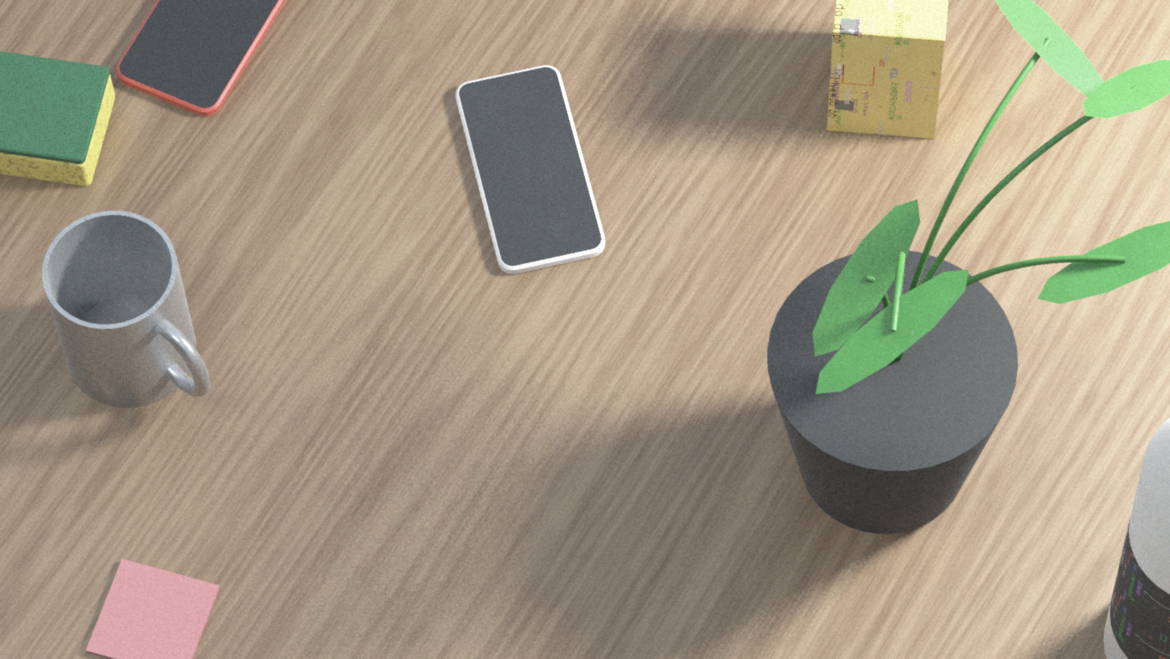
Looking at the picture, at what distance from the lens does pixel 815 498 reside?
2.404 meters

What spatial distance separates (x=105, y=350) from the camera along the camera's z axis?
2.389 metres

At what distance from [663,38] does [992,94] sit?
218mm

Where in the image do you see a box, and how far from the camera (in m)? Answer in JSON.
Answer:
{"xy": [887, 66], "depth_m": 2.463}

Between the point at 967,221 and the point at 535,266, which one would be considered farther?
the point at 535,266

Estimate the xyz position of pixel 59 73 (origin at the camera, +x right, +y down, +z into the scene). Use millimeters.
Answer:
(-339, -165, 2533)

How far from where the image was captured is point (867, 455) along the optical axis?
2.281 meters

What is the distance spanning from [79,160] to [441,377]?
273 millimetres

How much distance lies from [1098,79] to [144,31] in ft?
2.234

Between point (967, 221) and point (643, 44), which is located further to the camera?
point (643, 44)

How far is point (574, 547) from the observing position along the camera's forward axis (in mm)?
2404

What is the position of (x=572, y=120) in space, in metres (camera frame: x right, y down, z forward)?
(-0.008, -0.135, 2.540)

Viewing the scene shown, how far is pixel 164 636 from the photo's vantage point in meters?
2.379

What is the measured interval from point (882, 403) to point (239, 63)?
52.8cm

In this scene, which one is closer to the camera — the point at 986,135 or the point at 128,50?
the point at 986,135

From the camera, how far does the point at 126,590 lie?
2.394 meters

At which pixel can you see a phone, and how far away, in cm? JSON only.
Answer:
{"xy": [530, 170], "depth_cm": 252.1}

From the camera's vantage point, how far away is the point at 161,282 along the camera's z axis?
96.97 inches

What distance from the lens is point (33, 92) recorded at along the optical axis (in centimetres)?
252.7
